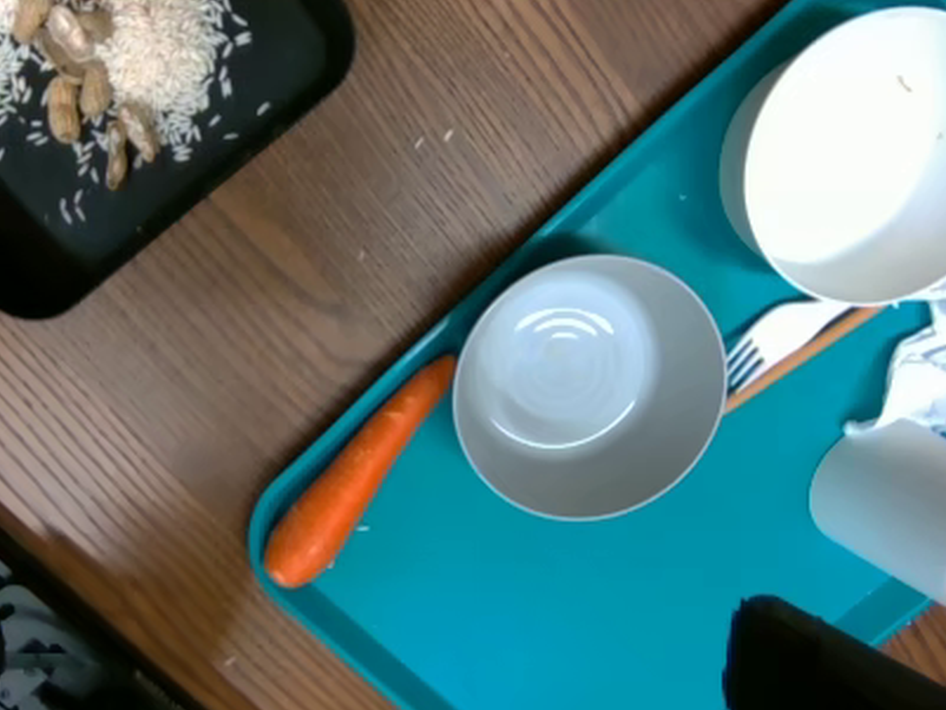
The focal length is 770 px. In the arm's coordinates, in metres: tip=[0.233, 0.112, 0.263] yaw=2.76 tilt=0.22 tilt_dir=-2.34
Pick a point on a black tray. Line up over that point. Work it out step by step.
Black tray: at (36, 258)
Spot straight below the gripper: (315, 280)
Error right in the picture ~ -0.126 m
Error up in the picture ~ 0.010 m
Picture right, in the arm's axes = (cos(yaw), sin(yaw)) = (cos(2.76), sin(2.76)) = (-0.928, 0.372)
Picture up, in the arm's axes = (-sin(yaw), cos(yaw)) = (-0.372, -0.928)
Move = error right * picture right + error up * picture up = -0.126 * (-0.928, 0.372) + 0.010 * (-0.372, -0.928) = (0.113, -0.056) m
Target = tip + move = (0.233, 0.112) + (0.113, -0.056) = (0.346, 0.056) m
Distance to move = sqrt(0.113**2 + (-0.056)**2) = 0.126 m
Already lined up (within 0.02 m)? 0.126 >= 0.02, so no
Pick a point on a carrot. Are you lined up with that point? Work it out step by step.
Carrot: at (312, 531)
Spot straight below the gripper: (315, 280)
Error right in the picture ~ -0.002 m
Error up in the picture ~ -0.115 m
Picture right, in the arm's axes = (cos(yaw), sin(yaw)) = (cos(2.76), sin(2.76)) = (-0.928, 0.372)
Picture up, in the arm's axes = (-sin(yaw), cos(yaw)) = (-0.372, -0.928)
Move = error right * picture right + error up * picture up = -0.002 * (-0.928, 0.372) + (-0.115) * (-0.372, -0.928) = (0.045, 0.106) m
Target = tip + move = (0.233, 0.112) + (0.045, 0.106) = (0.278, 0.218) m
Distance to move = sqrt(0.045**2 + 0.106**2) = 0.115 m
Lined up (within 0.02 m)? 0.115 >= 0.02, so no
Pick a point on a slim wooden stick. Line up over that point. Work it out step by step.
Slim wooden stick: at (831, 336)
Spot straight below the gripper: (315, 280)
Error right in the picture ~ 0.253 m
Error up in the picture ~ -0.026 m
Picture right, in the arm's axes = (cos(yaw), sin(yaw)) = (cos(2.76), sin(2.76)) = (-0.928, 0.372)
Picture up, in the arm's axes = (-sin(yaw), cos(yaw)) = (-0.372, -0.928)
Move = error right * picture right + error up * picture up = 0.253 * (-0.928, 0.372) + (-0.026) * (-0.372, -0.928) = (-0.225, 0.118) m
Target = tip + move = (0.233, 0.112) + (-0.225, 0.118) = (0.008, 0.230) m
Distance to move = sqrt((-0.225)**2 + 0.118**2) = 0.254 m
Already lined up (within 0.02 m)? 0.254 >= 0.02, so no
